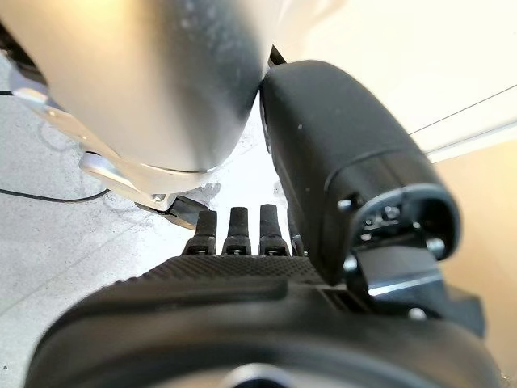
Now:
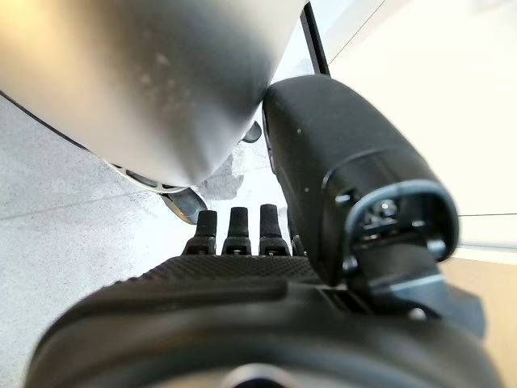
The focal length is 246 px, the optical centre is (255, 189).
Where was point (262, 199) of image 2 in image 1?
[257, 180]
